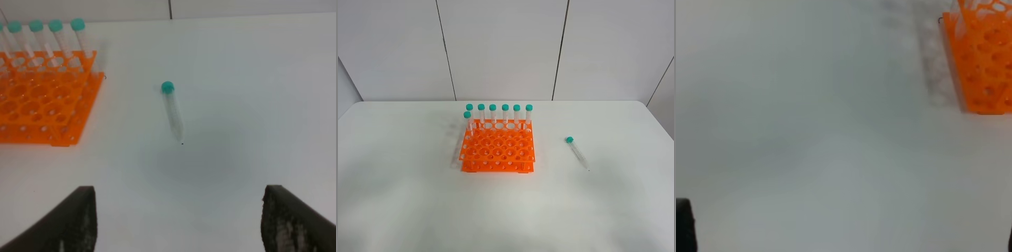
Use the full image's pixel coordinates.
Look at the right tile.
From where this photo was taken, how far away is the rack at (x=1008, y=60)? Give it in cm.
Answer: 47.3cm
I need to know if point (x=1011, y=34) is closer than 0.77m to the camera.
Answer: yes
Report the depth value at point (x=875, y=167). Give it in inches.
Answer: 16.9in
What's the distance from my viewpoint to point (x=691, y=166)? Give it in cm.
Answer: 41.2cm
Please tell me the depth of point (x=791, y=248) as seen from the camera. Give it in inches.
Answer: 14.5in
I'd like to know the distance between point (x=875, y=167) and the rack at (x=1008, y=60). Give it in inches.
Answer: 7.8in
